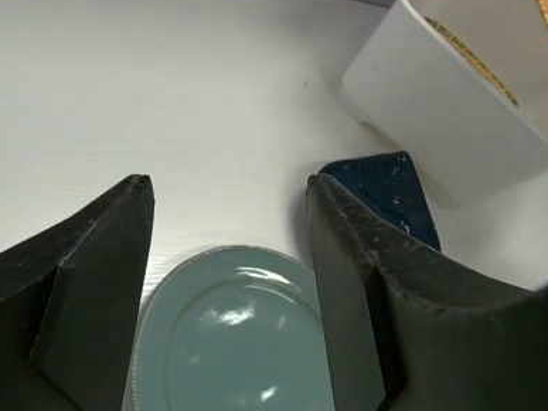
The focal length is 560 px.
How far the fingers are from the grey-blue round plate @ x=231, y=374?
~33.3 cm
